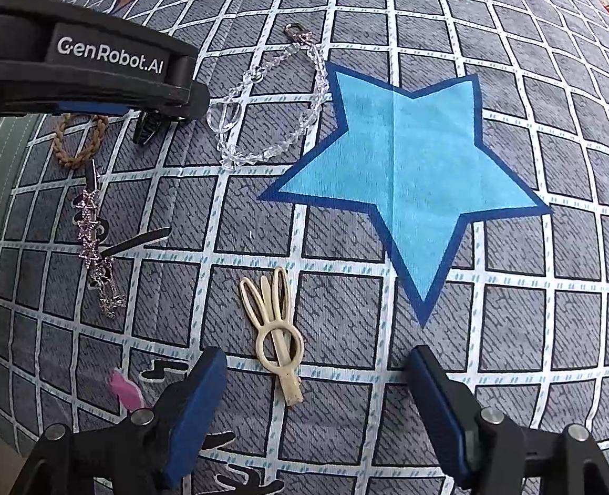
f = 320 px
What's the distance from my viewpoint to pixel <435, 111>, in cm?
Answer:
14.4 centimetres.
Could you check which is nearer to the camera, pixel <42, 235> or pixel <316, 466>?
Answer:
Pixel <316, 466>.
Work out how far pixel <581, 158> is from pixel <316, 466>. Measure in cm.
Answer:
21.0 centimetres.
What's the distance to pixel <379, 109> from the camera position, in cm?
Answer:
14.8 centimetres.
How much distance lies between pixel <435, 111> and pixel <324, 223>, point to point, in cm?
Answer:
8.3 centimetres.
What distance separates pixel <477, 233> from the camera, in cm?
Answer:
12.7 centimetres.
What's the depth to pixel <324, 223>, in cm?
Answer:
13.7 centimetres.
